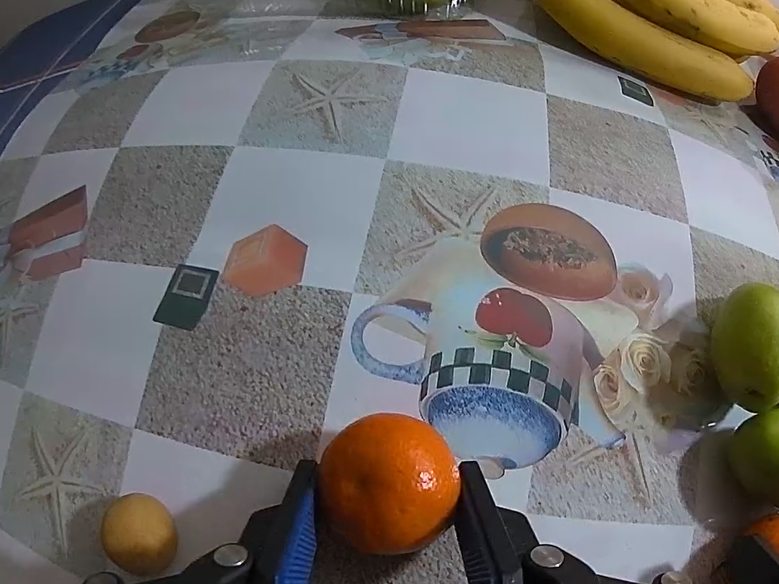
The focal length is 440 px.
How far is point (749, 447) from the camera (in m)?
0.108
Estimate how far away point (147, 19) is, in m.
0.230
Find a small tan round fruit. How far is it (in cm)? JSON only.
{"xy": [137, 533], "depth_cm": 10.7}
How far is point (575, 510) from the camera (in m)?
0.125
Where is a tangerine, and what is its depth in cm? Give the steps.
Location: (389, 474)
Opposite edges: (317, 483), (460, 483)
Apparent span = 460 − 317 = 143 px
True span ≈ 3.5 cm
Depth = focal length × true span / apparent span = 440 × 3.5 / 143 = 10.8 cm
